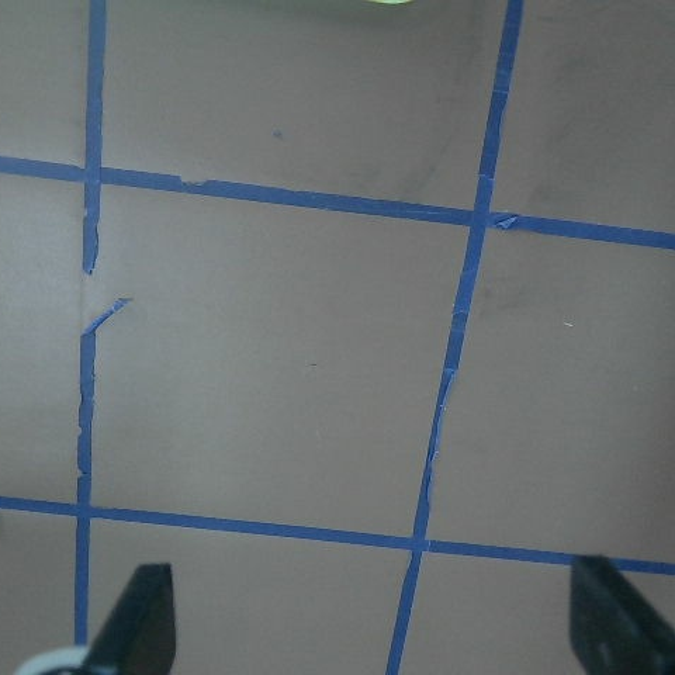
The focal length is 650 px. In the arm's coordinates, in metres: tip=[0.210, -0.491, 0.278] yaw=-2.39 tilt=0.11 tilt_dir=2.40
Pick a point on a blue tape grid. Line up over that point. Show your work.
Blue tape grid: pixel (93, 175)
Going straight down, the gripper lands at: (336, 337)
Offset right in the picture ≈ -0.147 m
Offset up in the picture ≈ 0.108 m
Picture right, in the arm's axes = (cos(yaw), sin(yaw)) = (cos(-2.39), sin(-2.39)) = (-0.731, -0.683)
Picture up, in the arm's axes = (-sin(yaw), cos(yaw)) = (0.683, -0.731)
Move = offset right · picture right + offset up · picture up = -0.147 · (-0.731, -0.683) + 0.108 · (0.683, -0.731) = (0.181, 0.021) m
Target = tip + move = (0.210, -0.491) + (0.181, 0.021) = (0.391, -0.470) m
Length of the move = √(0.181² + 0.021²) = 0.182 m
Lined up to begin with (within 0.02 m)? 0.182 ≥ 0.02, so no
